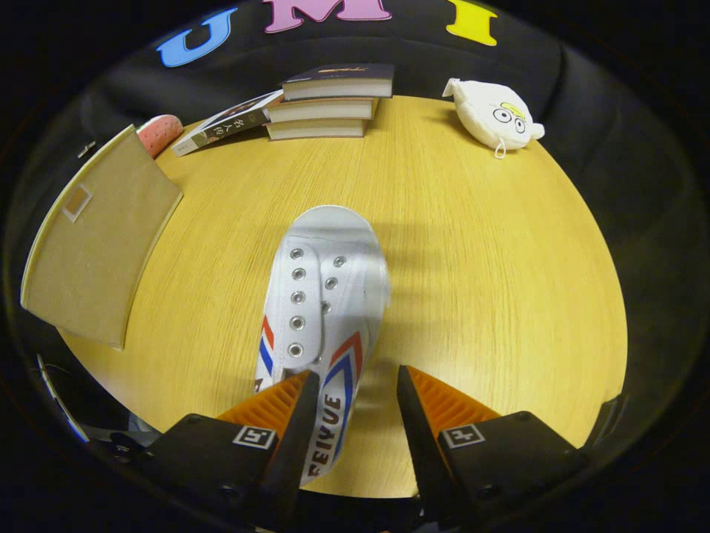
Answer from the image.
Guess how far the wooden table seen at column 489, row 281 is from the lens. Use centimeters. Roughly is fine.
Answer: ~20 centimeters
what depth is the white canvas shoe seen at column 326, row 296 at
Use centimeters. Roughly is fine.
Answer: ~16 centimeters
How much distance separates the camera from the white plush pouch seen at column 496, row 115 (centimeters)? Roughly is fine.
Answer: ~24 centimeters
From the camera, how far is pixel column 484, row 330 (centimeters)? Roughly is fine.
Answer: ~18 centimeters
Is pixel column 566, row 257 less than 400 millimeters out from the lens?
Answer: yes
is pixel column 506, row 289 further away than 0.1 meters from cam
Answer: yes
